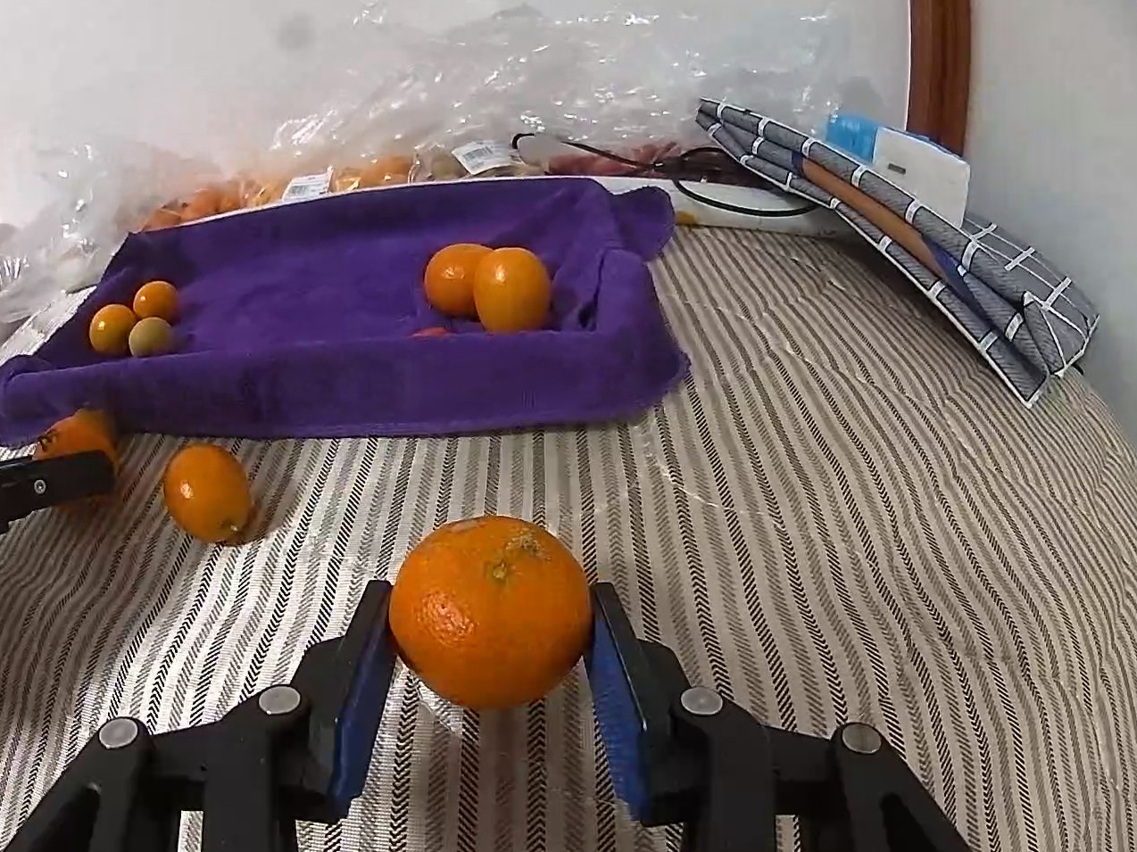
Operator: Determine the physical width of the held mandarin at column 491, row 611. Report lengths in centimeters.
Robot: About 3.9 centimeters.
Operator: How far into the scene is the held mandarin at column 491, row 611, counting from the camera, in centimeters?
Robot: About 9.5 centimeters.
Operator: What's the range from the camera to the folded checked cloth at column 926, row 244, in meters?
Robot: I'd say 0.217 meters.
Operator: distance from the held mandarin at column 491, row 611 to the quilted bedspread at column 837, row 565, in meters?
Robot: Around 0.122 meters.
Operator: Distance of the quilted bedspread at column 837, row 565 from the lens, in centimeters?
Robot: Roughly 14.8 centimeters from the viewpoint.
